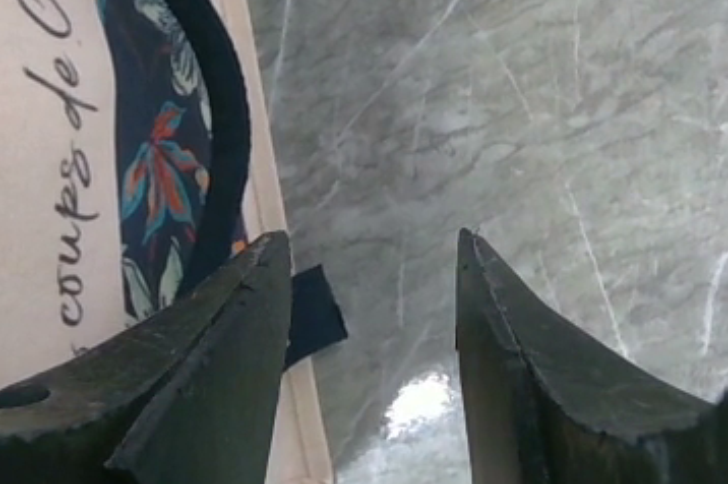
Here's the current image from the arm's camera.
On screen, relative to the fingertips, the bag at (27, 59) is higher.
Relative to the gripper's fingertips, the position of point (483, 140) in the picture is higher.
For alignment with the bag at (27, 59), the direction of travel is left.
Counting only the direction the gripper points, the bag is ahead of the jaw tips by 6.3 centimetres.
